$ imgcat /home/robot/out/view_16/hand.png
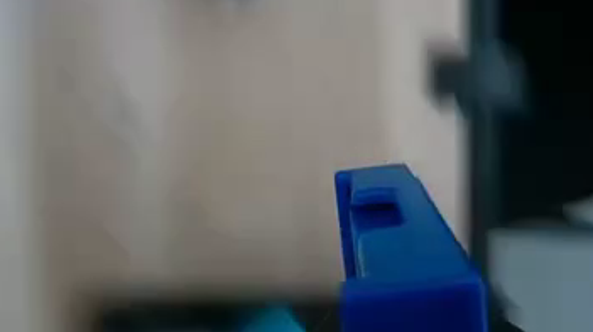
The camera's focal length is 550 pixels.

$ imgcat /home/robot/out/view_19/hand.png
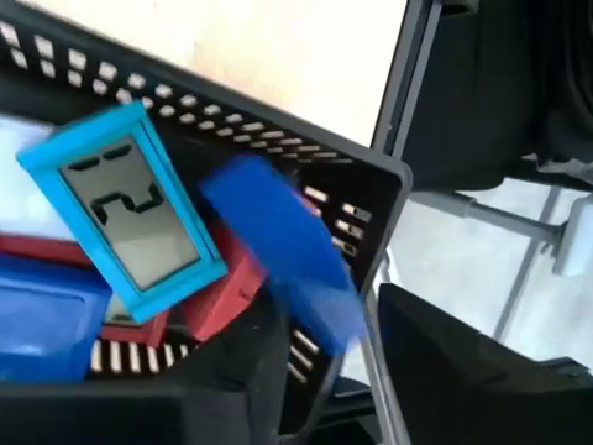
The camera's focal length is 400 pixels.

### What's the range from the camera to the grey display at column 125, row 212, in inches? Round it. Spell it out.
four inches

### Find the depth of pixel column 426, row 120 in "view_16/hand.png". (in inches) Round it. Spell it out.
ten inches

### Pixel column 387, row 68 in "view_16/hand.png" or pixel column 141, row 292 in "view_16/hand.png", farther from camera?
pixel column 387, row 68 in "view_16/hand.png"

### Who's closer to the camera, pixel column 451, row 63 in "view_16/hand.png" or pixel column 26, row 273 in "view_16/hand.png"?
pixel column 26, row 273 in "view_16/hand.png"

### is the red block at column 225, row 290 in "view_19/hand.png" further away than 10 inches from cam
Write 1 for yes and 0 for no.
0

